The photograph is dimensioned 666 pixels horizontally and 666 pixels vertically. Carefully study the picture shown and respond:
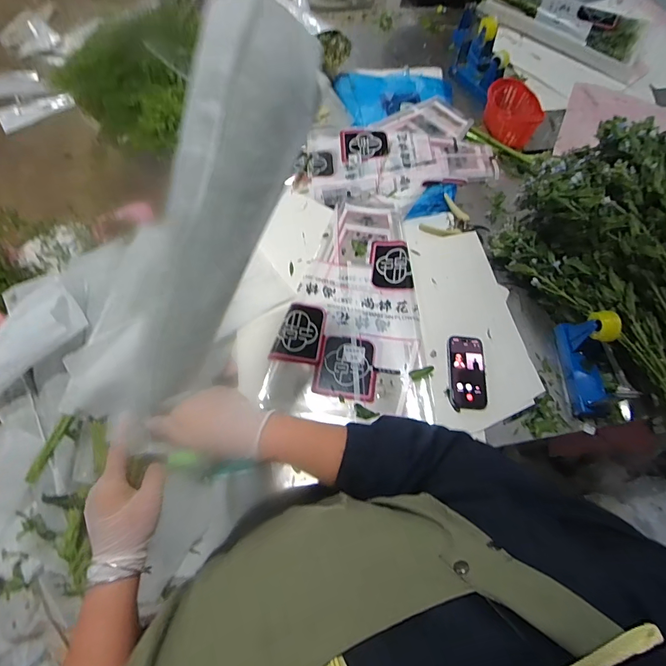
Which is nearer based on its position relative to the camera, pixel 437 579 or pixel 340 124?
pixel 437 579

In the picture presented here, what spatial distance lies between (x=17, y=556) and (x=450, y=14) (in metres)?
1.922

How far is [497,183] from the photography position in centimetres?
100.3

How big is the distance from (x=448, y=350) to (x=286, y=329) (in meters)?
0.339

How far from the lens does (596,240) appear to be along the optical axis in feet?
2.325

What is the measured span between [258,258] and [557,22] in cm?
118.4

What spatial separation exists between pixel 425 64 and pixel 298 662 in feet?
4.687

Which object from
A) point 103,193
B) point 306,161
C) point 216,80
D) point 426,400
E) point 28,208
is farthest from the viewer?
point 28,208

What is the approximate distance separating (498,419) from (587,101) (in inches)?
38.42

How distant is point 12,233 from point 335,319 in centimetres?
87.2

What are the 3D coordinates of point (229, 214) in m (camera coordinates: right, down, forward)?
(-0.102, -0.118, 0.382)

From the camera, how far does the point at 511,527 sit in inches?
10.20

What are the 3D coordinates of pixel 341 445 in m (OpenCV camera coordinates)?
(0.010, 0.120, 0.415)

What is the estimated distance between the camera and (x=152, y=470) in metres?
0.434

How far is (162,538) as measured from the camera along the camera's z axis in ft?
2.596

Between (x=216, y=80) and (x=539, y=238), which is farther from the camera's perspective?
(x=539, y=238)

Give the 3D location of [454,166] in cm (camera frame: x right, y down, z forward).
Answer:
(32.0, -43.9, 99.7)

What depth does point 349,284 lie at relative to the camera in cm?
86.0

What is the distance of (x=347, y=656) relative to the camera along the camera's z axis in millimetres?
211

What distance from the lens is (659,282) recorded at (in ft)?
2.107

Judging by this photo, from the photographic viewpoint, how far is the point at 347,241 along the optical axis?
0.907m

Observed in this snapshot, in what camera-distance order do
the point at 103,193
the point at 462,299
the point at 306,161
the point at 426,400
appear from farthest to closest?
the point at 103,193 > the point at 306,161 > the point at 462,299 > the point at 426,400
